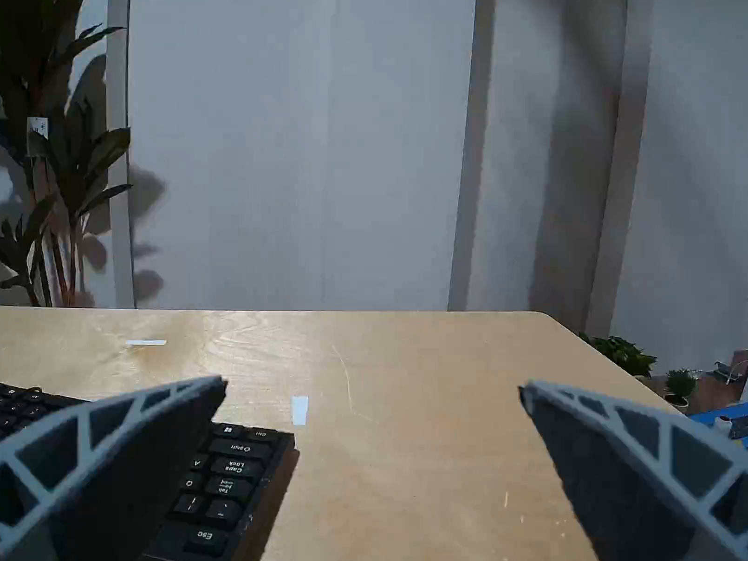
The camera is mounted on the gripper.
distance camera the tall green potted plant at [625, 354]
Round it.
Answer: approx. 1.73 meters
